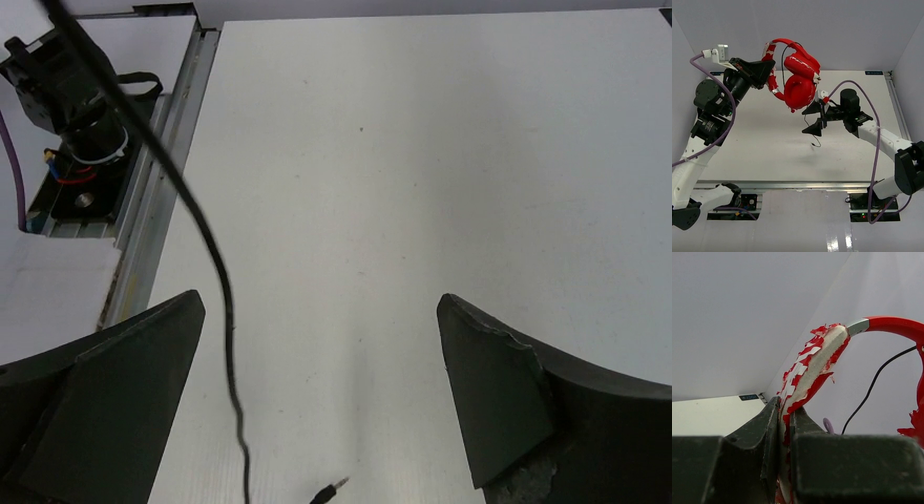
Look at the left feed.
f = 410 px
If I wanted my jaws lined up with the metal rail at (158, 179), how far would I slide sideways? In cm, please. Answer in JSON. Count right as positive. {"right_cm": -21}
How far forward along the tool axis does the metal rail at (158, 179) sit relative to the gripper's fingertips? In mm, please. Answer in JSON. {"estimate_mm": 294}
